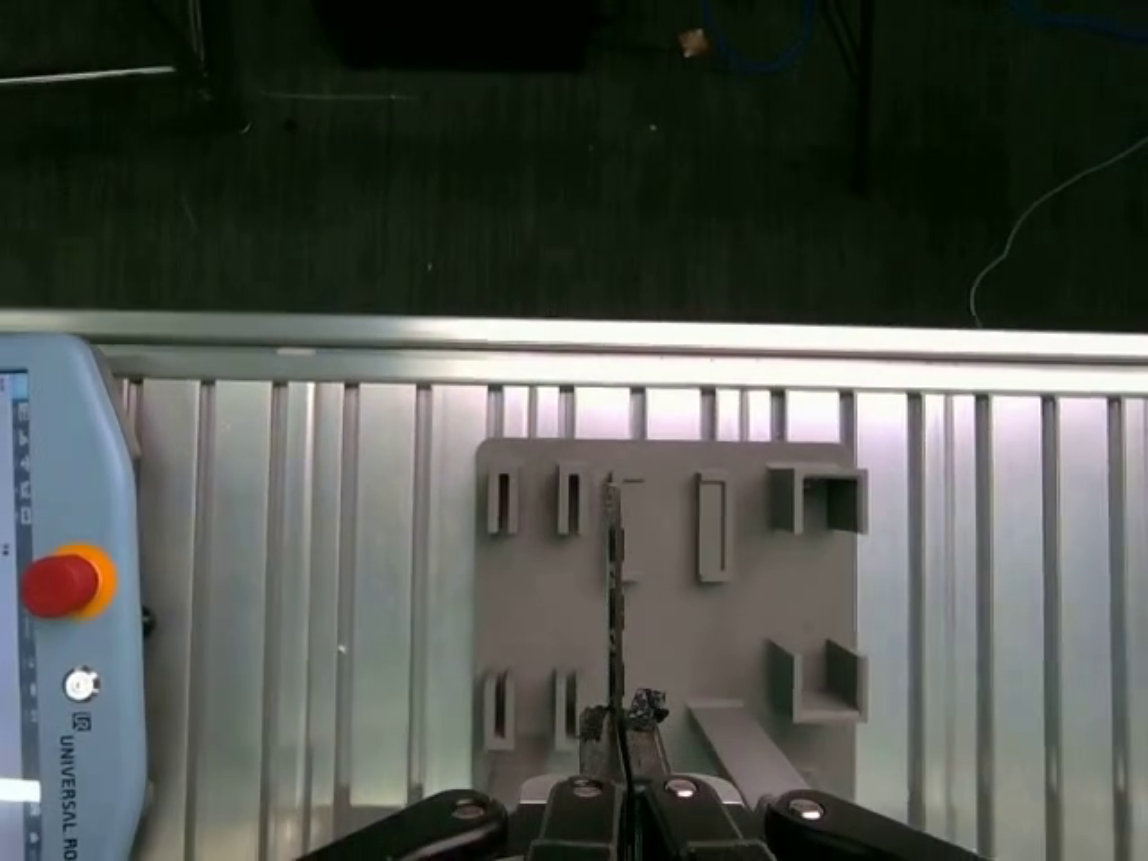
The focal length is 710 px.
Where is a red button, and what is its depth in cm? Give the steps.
Position in the image: (61, 583)
Opposite edges: (60, 556), (60, 616)
Span in pixels = 616 - 556 = 60 px
Actual span ≈ 2.7 cm
Distance = focal length × actual span / span in pixels = 710 × 2.7 / 60 = 32.0 cm
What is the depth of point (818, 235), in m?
1.242
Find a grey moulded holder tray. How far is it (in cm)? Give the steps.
Position in the image: (739, 573)
Opposite edges: (476, 620), (854, 620)
Span in pixels = 854 - 476 = 378 px
Actual span ≈ 20.8 cm
Distance = focal length × actual span / span in pixels = 710 × 20.8 / 378 = 39.1 cm
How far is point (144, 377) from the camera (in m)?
0.388
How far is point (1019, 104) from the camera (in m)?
1.276
